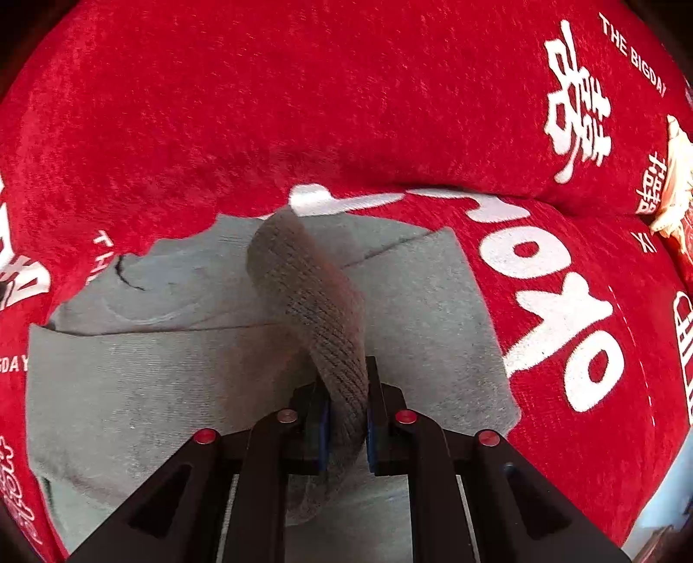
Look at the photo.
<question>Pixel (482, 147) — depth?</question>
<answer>8.0 inches.</answer>
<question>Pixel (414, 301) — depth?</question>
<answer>7.7 inches.</answer>
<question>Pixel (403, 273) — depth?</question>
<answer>8.1 inches.</answer>
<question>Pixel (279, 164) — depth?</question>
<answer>7.6 inches.</answer>
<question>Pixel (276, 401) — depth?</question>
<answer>6.0 inches.</answer>
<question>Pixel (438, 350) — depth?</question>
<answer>6.9 inches.</answer>
